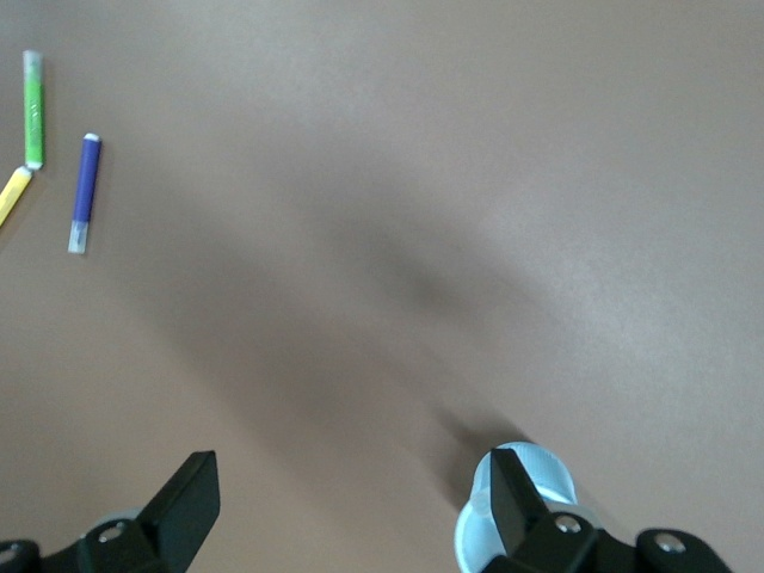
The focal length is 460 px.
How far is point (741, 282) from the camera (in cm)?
34.0
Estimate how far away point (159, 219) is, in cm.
49.2
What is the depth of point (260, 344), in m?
0.458
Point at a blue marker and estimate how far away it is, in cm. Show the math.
Location: (91, 142)
Opposite edges: (76, 253), (93, 134)
Size in the image = sqrt((93 - 76)^2 + (253 - 134)^2) = 120 px
Actual size: about 13.4 cm
Depth = focal length * actual size / size in the image = 460 * 13.4 / 120 = 51.4 cm
